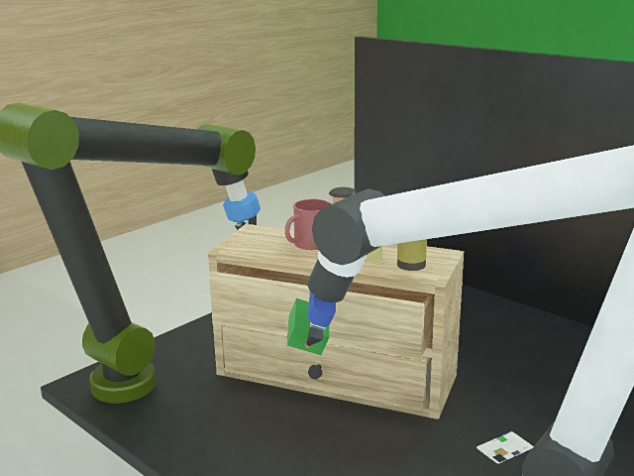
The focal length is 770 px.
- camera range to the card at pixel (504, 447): 4.4 feet
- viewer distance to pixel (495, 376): 5.1 feet
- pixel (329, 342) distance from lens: 4.6 feet
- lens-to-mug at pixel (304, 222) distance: 4.8 feet
